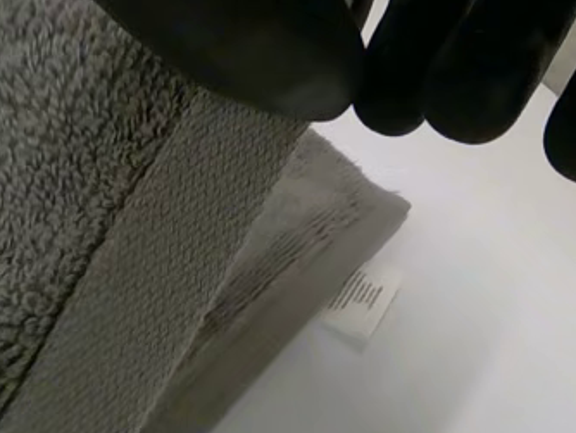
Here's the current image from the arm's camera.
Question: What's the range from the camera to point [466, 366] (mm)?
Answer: Maybe 289 millimetres.

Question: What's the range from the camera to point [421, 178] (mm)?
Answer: Maybe 380 millimetres.

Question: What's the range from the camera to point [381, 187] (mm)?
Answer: Maybe 356 millimetres.

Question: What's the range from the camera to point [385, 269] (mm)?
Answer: Maybe 313 millimetres.

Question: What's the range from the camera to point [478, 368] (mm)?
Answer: Maybe 292 millimetres.

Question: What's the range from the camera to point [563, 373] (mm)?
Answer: Maybe 314 millimetres.

